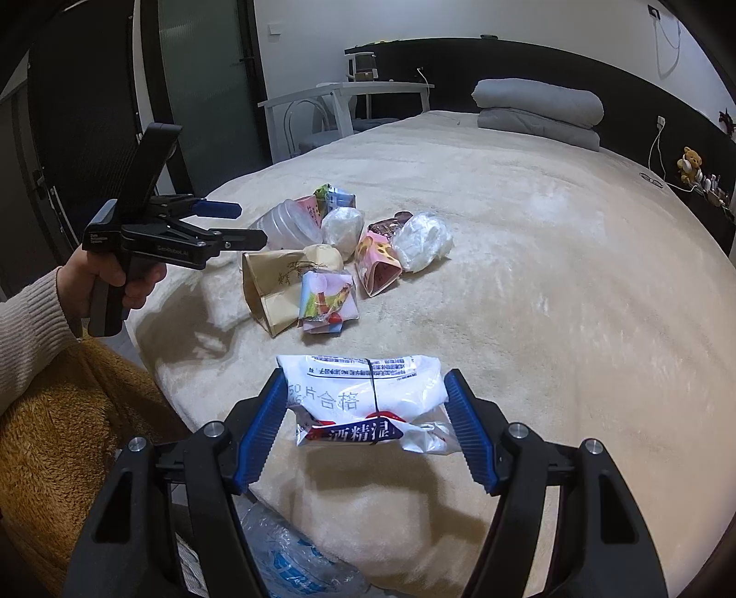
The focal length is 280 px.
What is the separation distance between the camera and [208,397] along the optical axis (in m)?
0.208

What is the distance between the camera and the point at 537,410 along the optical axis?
0.158 meters

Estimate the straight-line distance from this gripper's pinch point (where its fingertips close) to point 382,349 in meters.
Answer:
0.088

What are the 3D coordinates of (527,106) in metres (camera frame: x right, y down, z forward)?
(0.766, -0.933, 0.909)

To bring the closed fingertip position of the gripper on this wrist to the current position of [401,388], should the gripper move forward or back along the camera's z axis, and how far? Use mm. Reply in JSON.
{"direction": "back", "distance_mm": 19}

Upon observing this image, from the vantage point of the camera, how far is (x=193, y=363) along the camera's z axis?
23.2 cm

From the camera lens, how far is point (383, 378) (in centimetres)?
11.4

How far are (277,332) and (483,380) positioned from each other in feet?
0.574

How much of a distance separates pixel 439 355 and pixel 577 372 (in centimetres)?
11.8

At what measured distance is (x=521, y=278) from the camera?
0.772 ft

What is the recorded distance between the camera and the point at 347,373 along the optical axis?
11.5cm

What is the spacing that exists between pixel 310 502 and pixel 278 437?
5.2 cm

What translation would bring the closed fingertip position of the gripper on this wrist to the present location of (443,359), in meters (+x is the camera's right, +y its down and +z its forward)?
(0.057, 0.004, 0.071)

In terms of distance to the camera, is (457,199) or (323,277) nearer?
(323,277)

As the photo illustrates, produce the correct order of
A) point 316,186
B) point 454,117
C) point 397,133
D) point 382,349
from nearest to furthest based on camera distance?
point 382,349 < point 316,186 < point 397,133 < point 454,117

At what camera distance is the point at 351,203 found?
0.308 meters

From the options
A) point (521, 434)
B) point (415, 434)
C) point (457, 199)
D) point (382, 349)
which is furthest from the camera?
point (457, 199)

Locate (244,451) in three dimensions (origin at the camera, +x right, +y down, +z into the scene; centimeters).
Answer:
(-3.3, 4.1, 6.6)

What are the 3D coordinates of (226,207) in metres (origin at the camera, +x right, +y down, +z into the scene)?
(-0.157, -0.111, 0.281)

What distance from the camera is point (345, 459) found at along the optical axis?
0.162 meters

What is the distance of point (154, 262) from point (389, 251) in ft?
0.705

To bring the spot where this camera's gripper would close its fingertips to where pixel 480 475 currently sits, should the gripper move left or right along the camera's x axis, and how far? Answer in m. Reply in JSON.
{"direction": "right", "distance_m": 0.032}

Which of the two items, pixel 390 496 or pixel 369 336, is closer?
pixel 390 496

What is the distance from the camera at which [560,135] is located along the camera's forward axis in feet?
2.910

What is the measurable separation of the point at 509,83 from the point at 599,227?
47.65 inches

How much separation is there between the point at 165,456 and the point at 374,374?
8.6cm

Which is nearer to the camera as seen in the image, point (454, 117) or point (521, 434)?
point (521, 434)
